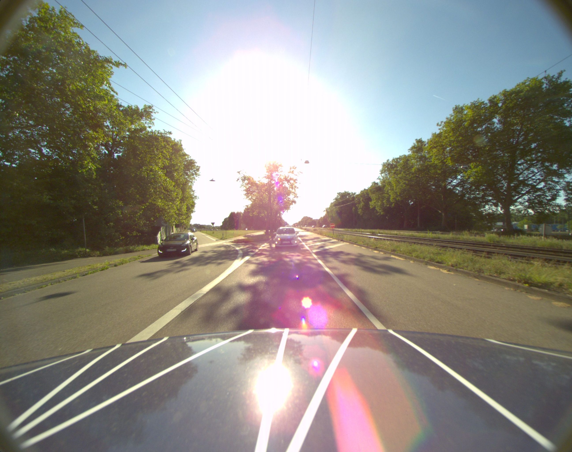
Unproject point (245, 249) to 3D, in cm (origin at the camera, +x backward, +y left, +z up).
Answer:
(-1532, 321, -163)

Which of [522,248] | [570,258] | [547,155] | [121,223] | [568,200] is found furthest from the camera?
[568,200]

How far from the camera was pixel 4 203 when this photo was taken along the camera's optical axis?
1135 cm

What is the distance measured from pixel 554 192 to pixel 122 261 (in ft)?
143

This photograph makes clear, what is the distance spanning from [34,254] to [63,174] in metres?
8.00

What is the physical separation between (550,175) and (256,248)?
34938mm

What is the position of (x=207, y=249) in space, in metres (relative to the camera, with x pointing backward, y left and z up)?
(-16.64, 6.56, -1.79)

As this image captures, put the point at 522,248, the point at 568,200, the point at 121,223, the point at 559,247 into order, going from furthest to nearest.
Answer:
the point at 568,200, the point at 121,223, the point at 522,248, the point at 559,247

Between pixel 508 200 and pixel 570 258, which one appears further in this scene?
pixel 508 200

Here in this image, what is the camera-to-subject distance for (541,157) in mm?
22308

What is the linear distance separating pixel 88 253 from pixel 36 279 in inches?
285

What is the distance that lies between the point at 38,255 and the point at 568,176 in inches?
1956

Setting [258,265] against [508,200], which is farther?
[508,200]

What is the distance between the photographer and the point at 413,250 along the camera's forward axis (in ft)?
30.6

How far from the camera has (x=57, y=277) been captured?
7582 millimetres

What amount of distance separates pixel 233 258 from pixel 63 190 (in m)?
14.8

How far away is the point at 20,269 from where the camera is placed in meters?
9.84

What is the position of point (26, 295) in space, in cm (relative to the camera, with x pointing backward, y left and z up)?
(-558, 723, -186)

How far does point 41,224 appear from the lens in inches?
534

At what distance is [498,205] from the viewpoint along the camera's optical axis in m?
29.6

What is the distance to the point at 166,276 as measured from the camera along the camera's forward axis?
24.5 feet

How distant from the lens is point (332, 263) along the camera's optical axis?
878 centimetres

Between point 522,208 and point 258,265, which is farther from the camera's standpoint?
point 522,208
